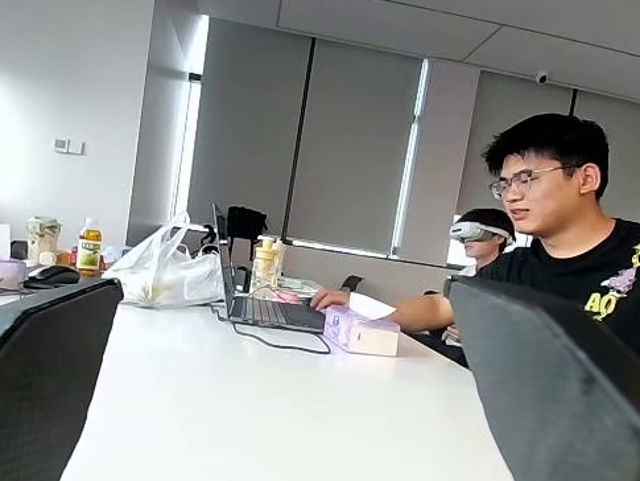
**What's the distance from my viewpoint to the small purple box at (363, 332) (centimetres)? Just the number.**
68.7

**Less than 37 centimeters from the camera: is that where point (46, 276) is?**
nope

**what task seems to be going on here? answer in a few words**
someone using a laptop

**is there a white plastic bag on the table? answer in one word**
yes

**point (95, 453) or point (189, 434) nearer to camera**
point (95, 453)

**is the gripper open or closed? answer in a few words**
can't tell, no gripper visible

